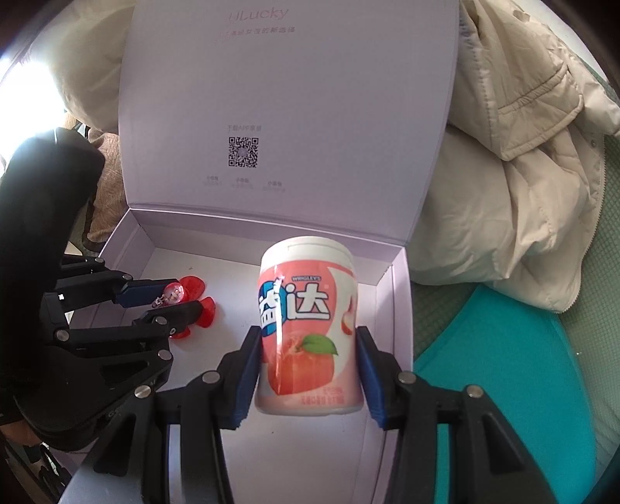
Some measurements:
Operator: depth check: pixel (x=417, y=190) vs the pink peach-printed gum jar at (x=308, y=330), which is farther
Robot: pixel (x=417, y=190)
Operator: How far does pixel (x=326, y=305) lie from the point of view of this shot in centimeters? Leave out the unit.
Robot: 9.8
Operator: From the camera, how far is pixel (x=359, y=413) in centimeters? Leave out the unit.
Robot: 14.0
Operator: the depth at pixel (x=504, y=222) in centimeters? Leave out the unit.
Robot: 13.1
